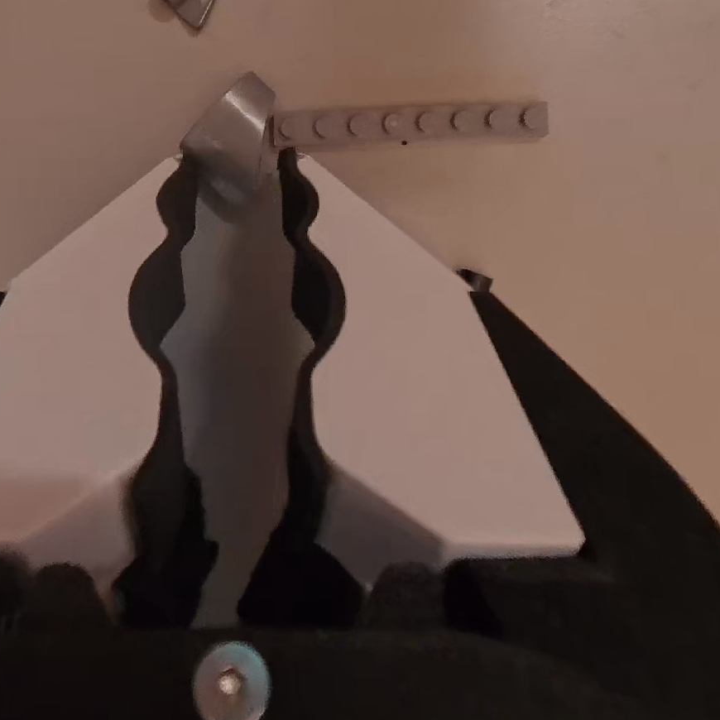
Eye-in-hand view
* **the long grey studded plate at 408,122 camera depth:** 0.155 m
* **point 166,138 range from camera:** 0.150 m
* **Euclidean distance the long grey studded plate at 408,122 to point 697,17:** 0.073 m
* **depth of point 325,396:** 0.081 m
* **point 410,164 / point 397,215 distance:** 0.013 m
